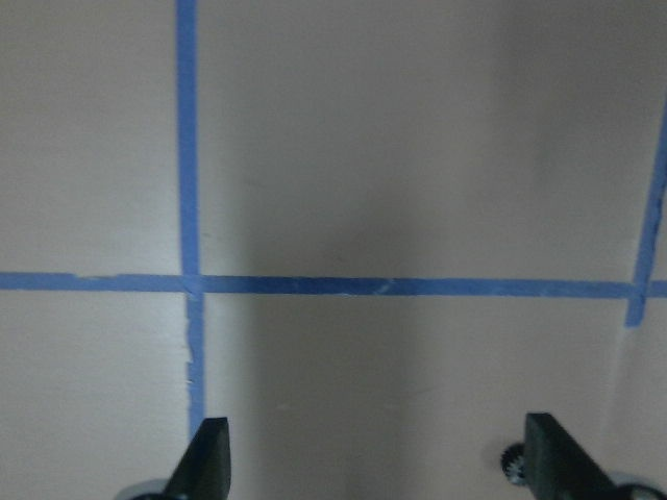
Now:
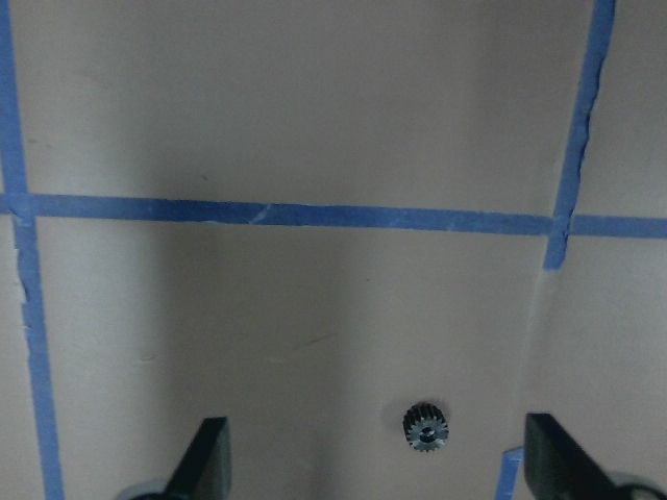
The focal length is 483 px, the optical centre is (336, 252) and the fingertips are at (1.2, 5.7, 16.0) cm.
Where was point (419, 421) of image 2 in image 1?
[517, 459]
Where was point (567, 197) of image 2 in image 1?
[644, 266]
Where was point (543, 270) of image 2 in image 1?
[624, 327]
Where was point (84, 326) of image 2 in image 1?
[235, 380]
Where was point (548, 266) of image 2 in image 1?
[629, 324]
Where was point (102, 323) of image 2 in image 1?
[249, 378]
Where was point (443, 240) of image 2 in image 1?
[536, 304]
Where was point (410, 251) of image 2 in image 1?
[508, 314]
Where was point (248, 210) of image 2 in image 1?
[374, 284]
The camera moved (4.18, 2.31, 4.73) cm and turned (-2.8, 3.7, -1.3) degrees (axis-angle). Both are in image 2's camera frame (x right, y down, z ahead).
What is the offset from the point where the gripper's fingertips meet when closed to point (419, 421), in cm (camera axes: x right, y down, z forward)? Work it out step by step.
In image 1: (517, 459)
Lens distortion: small
Corrected for the turn = (517, 459) rotated by (2.8, -3.7, 1.3) degrees = (475, 431)
Disparity in x = 475 - 419 = 56 px
Pixels from centre = 475 - 336 = 139 px
Depth = (focal length * move right - pixels from centre * move ahead) / disparity = (483 * 4.18 - 139 * 4.73) / 56 = (2018.94 - 657.47) / 56 = 1361.47 / 56 = 24.3 cm
Right of the camera = (x - centre x) * depth / focal length = (419 - 336) * 24.3 / 483 = 4.2 cm
Down from the camera = (y - centre y) * depth / focal length = (421 - 252) * 24.3 / 483 = 8.5 cm
Offset = (right, down, depth) - fingertips = (4.2, 8.5, 24.3) - (1.2, 5.7, 16.0) = (3.0, 2.8, 8.3) cm
Between the fingers? no
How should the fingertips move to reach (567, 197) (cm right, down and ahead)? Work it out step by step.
In image 1: (644, 266)
Lens distortion: small
Corrected for the turn = (644, 266) rotated by (2.8, -3.7, 1.3) degrees = (602, 249)
Disparity in y = 249 - 197 = 52 px
Pixels from centre = 249 - 252 = -3 px
Depth = (focal length * move down - pixels from centre * move ahead) / disparity = (483 * 2.31 - (-3) * 4.73) / 52 = (1115.73 - (-14.19)) / 52 = 1129.92 / 52 = 21.7 cm
Right of the camera = (x - centre x) * depth / focal length = (567 - 336) * 21.7 / 483 = 10.4 cm
Down from the camera = (y - centre y) * depth / focal length = (197 - 252) * 21.7 / 483 = -2.5 cm
Offset = (right, down, depth) - fingertips = (10.4, -2.5, 21.7) - (1.2, 5.7, 16.0) = (9.2, -8.2, 5.7) cm
Between the fingers? no
